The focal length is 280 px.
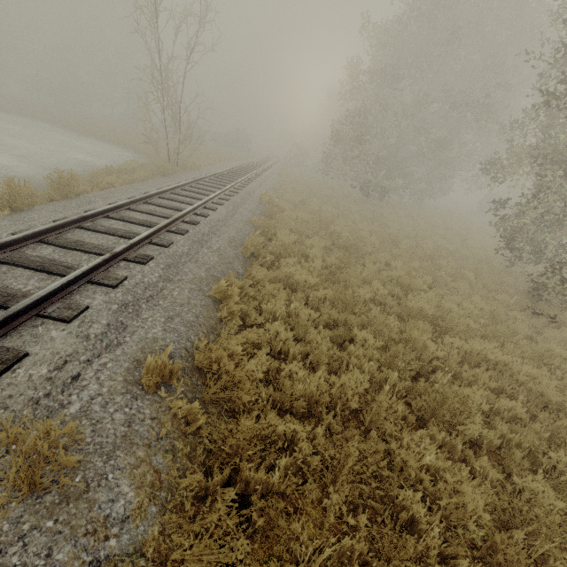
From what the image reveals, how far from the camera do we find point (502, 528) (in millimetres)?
3279

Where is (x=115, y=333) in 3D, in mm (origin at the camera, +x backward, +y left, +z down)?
(-3848, 2279, 679)

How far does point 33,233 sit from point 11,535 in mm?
4911

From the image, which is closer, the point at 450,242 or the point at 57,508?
the point at 57,508

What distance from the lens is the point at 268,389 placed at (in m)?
4.02

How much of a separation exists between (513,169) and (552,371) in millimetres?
9238

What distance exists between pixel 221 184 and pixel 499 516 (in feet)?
47.7

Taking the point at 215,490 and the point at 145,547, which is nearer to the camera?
the point at 145,547

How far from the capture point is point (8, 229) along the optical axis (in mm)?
5691

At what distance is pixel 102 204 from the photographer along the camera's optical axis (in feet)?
26.2

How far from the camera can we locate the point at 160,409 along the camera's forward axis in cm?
315

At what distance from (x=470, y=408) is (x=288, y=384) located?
2.83 meters

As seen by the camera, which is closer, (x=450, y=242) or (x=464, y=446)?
(x=464, y=446)

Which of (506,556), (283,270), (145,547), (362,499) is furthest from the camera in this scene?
(283,270)

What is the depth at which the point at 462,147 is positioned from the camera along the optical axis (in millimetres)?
22844

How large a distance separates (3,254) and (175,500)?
4753 mm

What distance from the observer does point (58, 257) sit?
5.02m

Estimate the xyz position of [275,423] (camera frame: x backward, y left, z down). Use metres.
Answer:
(-3.25, 0.10, 1.61)

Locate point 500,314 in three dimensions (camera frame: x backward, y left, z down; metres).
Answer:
(-7.60, -5.81, 0.84)

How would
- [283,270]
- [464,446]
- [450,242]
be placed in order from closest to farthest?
1. [464,446]
2. [283,270]
3. [450,242]

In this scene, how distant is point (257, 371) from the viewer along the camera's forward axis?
4.09 m
